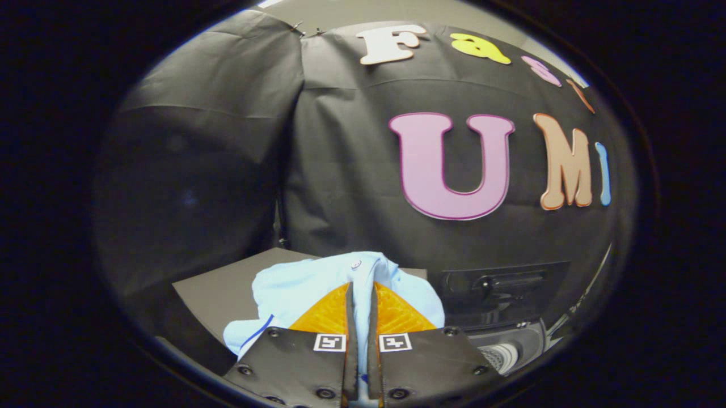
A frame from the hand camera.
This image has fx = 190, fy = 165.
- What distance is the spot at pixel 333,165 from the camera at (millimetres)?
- 442 mm
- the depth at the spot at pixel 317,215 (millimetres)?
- 462 mm
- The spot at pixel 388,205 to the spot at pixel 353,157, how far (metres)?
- 0.158 m
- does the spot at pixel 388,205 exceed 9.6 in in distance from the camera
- yes
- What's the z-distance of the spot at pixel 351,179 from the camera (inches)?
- 17.5 in
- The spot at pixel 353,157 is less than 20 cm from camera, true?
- no
